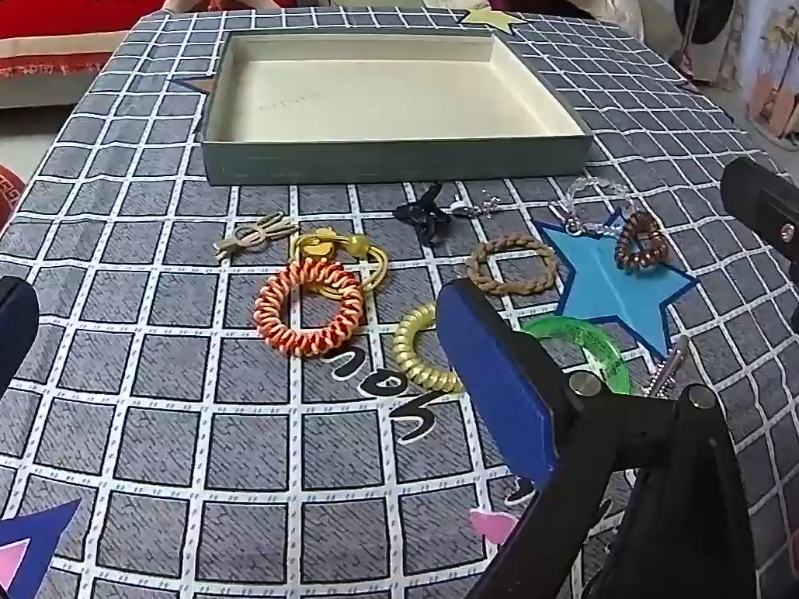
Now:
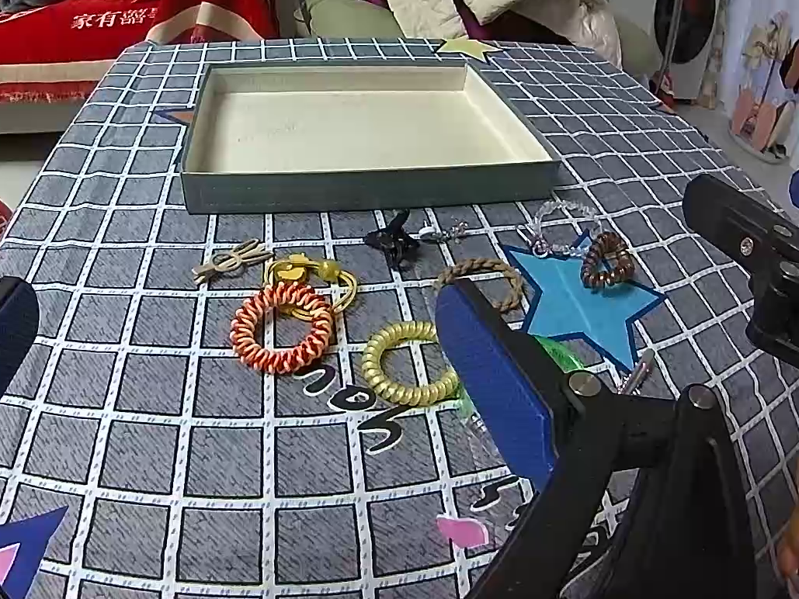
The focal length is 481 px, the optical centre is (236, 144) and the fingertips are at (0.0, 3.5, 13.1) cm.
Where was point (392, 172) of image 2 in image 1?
[421, 143]
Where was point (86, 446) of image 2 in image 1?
[101, 434]
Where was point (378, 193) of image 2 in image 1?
[407, 165]
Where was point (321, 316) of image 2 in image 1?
[350, 294]
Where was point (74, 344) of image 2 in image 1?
[89, 324]
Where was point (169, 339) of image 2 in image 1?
[189, 318]
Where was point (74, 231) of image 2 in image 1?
[89, 204]
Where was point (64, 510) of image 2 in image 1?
[77, 503]
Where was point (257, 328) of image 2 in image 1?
[282, 307]
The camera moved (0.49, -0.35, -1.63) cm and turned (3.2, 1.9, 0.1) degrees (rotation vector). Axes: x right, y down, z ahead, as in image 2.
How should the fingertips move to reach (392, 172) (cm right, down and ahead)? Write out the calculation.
In image 1: (421, 143)
Lens distortion: too large to triangulate
Depth by eye ≈ 31.5 cm
Right of the camera ≈ 10.6 cm
Down from the camera ≈ 1.9 cm
From the fingertips = (right, down, depth) - fingertips = (10.6, 1.9, 31.5) - (0.0, 3.5, 13.1) = (10.6, -1.6, 18.4) cm
Between the fingers? no
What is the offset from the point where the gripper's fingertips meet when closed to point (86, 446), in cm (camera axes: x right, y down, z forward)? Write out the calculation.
In image 1: (101, 434)
Lens distortion: too large to triangulate
Depth by eye ≈ 18.7 cm
Right of the camera ≈ -7.1 cm
Down from the camera ≈ 14.4 cm
From the fingertips = (right, down, depth) - fingertips = (-7.1, 14.4, 18.7) - (0.0, 3.5, 13.1) = (-7.1, 10.9, 5.6) cm
Between the fingers? no
